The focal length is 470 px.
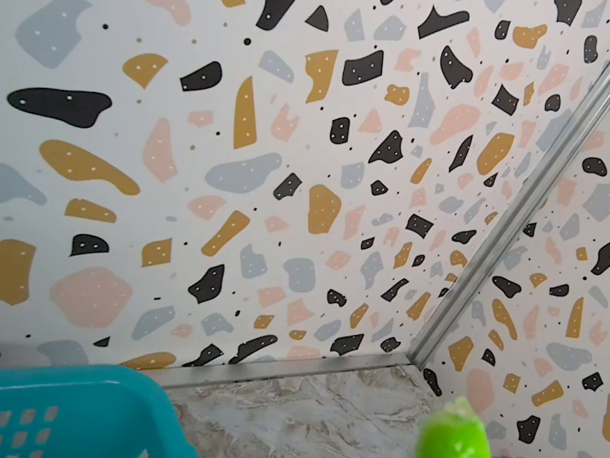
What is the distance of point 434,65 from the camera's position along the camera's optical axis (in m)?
0.459

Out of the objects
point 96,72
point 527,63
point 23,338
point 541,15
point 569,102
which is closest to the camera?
point 96,72

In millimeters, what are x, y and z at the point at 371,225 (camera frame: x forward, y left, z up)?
(556, -82, 3)

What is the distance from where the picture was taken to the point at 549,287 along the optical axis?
636 millimetres

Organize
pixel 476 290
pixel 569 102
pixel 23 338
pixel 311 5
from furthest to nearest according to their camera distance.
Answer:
pixel 476 290 > pixel 569 102 > pixel 23 338 > pixel 311 5

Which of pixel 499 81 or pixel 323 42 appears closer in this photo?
pixel 323 42

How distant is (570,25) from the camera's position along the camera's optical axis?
0.511 meters

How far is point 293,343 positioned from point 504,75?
0.399 meters

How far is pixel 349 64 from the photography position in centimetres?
42.0

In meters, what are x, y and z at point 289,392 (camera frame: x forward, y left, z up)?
(0.548, 0.010, -0.169)

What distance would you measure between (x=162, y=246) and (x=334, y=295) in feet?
0.736

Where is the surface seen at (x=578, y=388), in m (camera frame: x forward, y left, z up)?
(0.588, -0.381, -0.212)

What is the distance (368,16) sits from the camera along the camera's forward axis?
39.9 centimetres

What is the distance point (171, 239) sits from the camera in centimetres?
44.9

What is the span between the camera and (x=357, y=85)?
1.427 feet

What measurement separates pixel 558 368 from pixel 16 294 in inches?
24.16

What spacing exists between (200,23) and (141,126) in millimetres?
81

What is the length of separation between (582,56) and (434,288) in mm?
381

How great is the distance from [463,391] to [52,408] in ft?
1.904

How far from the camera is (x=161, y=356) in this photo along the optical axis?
1.708ft

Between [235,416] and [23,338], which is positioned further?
[235,416]

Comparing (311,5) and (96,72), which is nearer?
(96,72)

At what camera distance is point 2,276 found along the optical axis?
0.407 m
